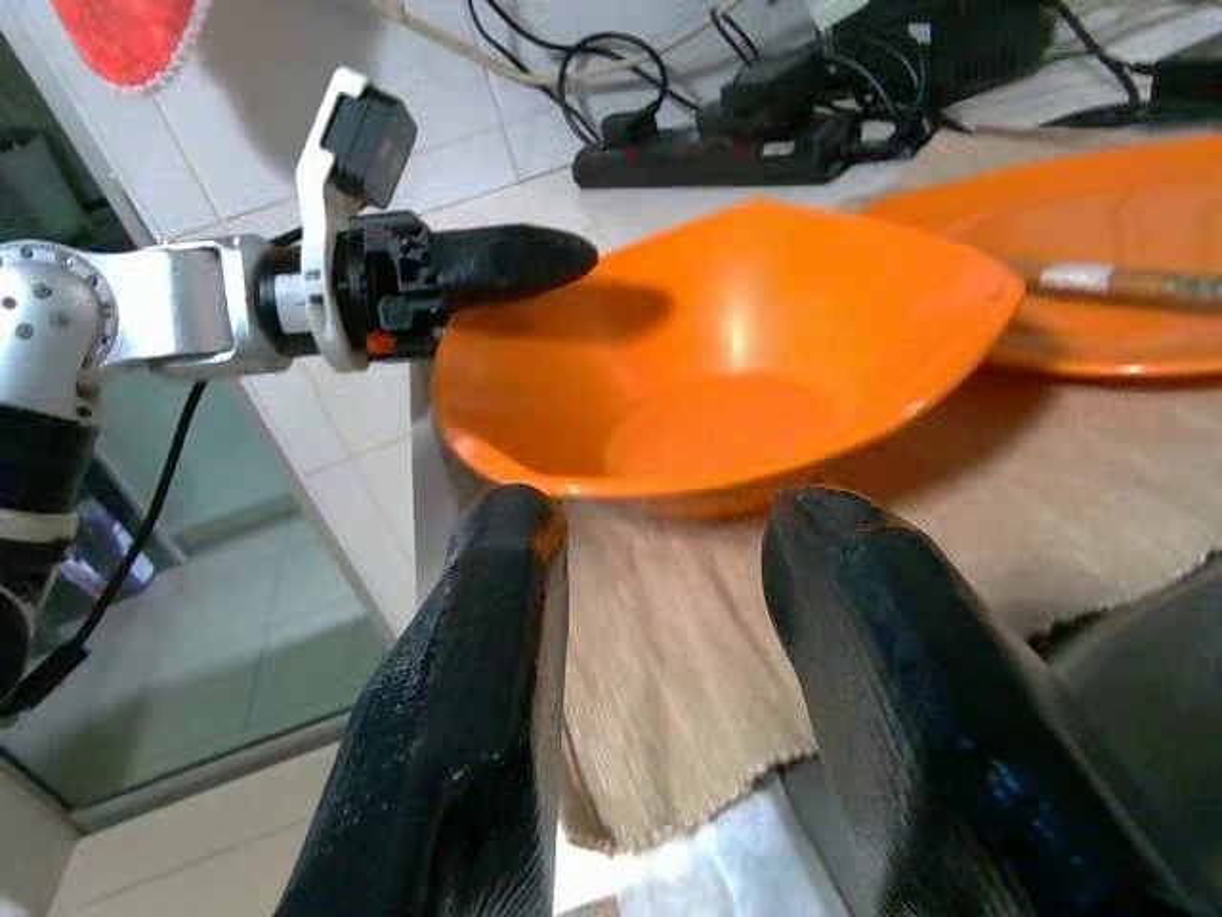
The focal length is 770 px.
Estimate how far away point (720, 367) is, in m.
0.332
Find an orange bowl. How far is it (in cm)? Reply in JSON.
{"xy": [749, 344], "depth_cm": 32.9}
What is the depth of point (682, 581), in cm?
23.4
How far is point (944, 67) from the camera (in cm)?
56.3
